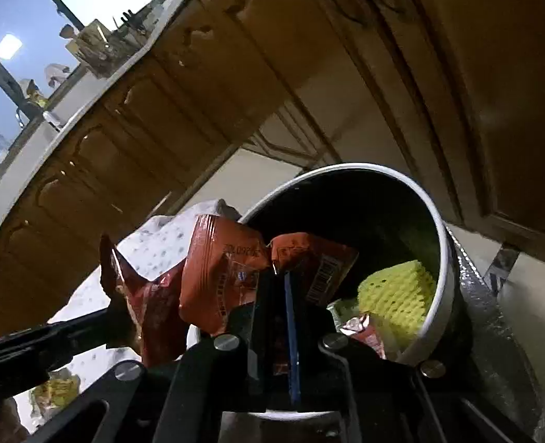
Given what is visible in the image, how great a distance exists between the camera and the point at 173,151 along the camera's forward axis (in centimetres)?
159.2

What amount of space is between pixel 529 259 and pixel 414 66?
465 millimetres

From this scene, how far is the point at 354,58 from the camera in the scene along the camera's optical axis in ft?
1.50

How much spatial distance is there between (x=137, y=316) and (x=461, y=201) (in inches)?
24.09

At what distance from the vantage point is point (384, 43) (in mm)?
377

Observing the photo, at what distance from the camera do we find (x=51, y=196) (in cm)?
135.6

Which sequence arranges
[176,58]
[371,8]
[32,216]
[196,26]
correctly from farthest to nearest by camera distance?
1. [32,216]
2. [176,58]
3. [196,26]
4. [371,8]

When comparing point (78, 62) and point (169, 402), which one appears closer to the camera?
point (169, 402)

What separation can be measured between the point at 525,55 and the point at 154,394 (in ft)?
1.32

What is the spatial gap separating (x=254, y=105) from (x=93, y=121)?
0.90 m

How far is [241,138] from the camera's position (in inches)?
59.67

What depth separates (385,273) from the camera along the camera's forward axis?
292 mm

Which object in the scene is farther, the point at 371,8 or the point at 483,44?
the point at 371,8

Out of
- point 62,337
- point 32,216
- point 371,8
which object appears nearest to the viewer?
point 62,337

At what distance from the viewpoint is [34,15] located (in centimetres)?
141.9

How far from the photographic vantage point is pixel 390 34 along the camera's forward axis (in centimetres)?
36.1

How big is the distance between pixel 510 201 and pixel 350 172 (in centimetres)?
39.4

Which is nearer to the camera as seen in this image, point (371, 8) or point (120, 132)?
point (371, 8)

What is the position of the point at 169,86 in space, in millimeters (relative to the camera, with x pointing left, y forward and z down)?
(525, 1459, -673)

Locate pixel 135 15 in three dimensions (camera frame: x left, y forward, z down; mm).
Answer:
(835, 1506, -1224)

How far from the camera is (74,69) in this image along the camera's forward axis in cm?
159.5

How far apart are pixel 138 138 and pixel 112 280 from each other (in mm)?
1486

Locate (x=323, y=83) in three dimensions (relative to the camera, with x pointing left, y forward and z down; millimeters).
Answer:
(-103, 599, -276)
